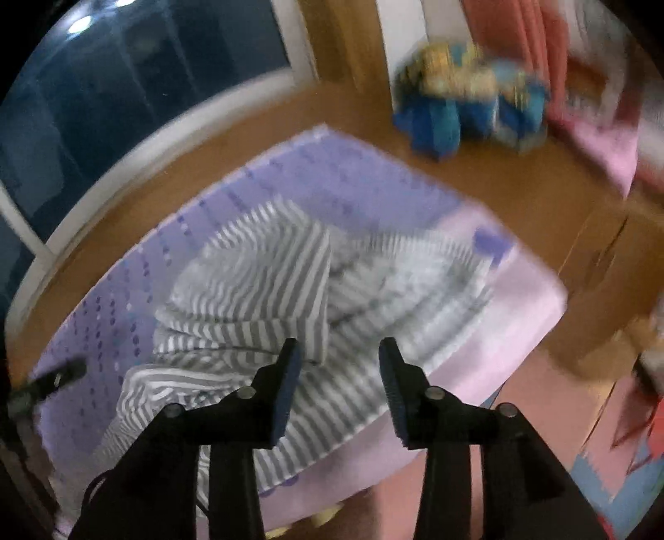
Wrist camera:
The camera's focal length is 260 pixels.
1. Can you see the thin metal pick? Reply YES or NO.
NO
